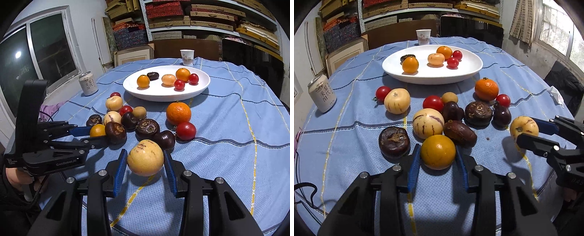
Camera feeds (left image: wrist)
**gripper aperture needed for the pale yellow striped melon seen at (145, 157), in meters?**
0.038 m

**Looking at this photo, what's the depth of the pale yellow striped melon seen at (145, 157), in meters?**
0.102 m

